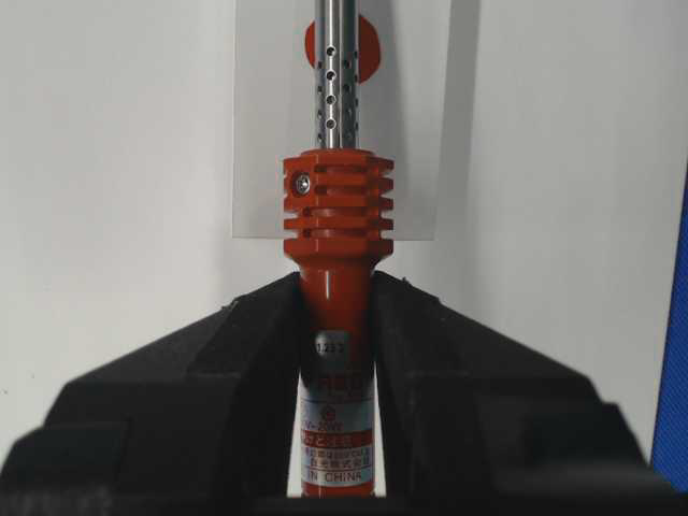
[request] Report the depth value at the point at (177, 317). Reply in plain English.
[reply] Approximately 202 mm.
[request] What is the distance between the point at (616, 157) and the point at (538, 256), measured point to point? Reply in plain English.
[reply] Roughly 38 mm in a straight line.
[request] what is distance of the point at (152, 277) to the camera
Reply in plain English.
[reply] I'd estimate 199 mm.
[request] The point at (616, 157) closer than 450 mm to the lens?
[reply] yes
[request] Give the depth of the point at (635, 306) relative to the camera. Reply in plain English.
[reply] About 222 mm.
